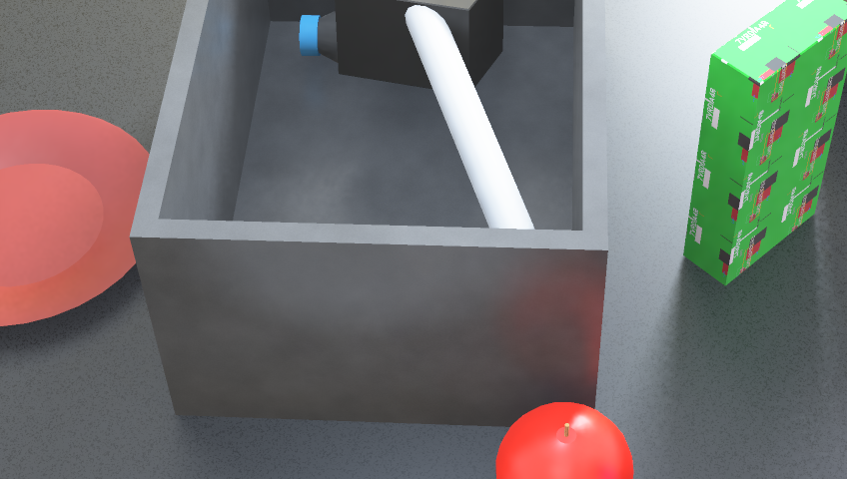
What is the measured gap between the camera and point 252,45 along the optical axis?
116.9 cm

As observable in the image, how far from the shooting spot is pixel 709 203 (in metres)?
1.026

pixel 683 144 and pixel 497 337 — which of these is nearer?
pixel 497 337

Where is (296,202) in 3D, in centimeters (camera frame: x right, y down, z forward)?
(-8.8, -2.6, 112.1)

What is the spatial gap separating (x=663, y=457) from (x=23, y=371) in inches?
16.09

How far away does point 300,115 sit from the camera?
117.7cm

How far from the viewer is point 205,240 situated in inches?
34.66

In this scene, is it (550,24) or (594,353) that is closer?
(594,353)

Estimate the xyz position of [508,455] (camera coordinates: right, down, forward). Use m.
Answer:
(0.048, 0.122, 0.913)

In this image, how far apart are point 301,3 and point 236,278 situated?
1.261 feet

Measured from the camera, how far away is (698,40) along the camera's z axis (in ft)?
4.005

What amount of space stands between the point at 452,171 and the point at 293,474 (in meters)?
0.266

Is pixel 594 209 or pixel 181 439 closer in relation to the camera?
pixel 594 209

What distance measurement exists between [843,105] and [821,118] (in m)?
0.165

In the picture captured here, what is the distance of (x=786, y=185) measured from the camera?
1038mm

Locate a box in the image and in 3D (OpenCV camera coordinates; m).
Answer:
(765, 134), at (0.205, -0.063, 0.970)

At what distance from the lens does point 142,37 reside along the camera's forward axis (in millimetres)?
1243

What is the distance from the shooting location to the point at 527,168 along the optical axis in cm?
113.5
